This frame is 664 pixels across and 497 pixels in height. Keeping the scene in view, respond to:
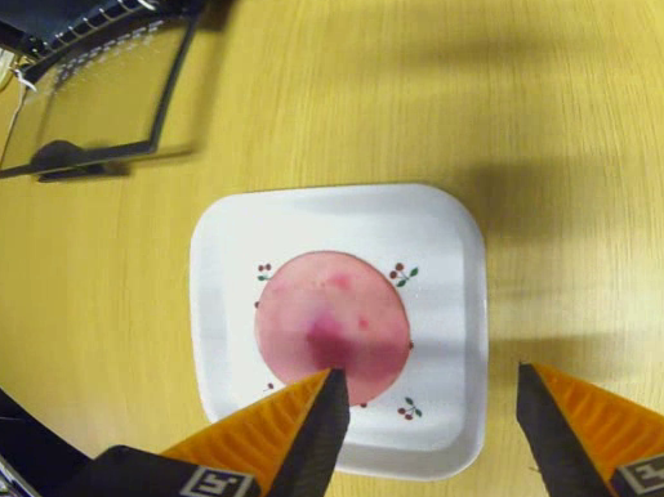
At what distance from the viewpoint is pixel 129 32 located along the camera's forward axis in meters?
0.287

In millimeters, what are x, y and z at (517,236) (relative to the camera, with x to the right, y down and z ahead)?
(84, -5, 177)

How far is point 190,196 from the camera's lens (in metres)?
0.248

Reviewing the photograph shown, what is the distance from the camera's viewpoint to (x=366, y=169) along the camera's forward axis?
206 millimetres

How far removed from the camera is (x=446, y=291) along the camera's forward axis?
187mm

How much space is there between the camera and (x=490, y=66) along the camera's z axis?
185 millimetres

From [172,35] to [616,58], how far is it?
1.053 feet

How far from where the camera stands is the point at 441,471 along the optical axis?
0.177 m

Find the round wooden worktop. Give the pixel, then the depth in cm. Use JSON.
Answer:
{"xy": [625, 111], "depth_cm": 15.8}

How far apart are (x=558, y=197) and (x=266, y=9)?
0.787 feet

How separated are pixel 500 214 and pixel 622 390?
12.0 centimetres

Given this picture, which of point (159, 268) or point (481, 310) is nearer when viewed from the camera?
point (481, 310)

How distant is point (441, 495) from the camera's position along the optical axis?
0.181 metres

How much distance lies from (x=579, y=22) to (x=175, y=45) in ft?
0.942

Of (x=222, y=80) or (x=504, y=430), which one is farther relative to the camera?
(x=222, y=80)

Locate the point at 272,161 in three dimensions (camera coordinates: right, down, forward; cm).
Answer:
(-3.4, -5.4, 22.7)

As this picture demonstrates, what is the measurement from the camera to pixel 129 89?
0.287 meters
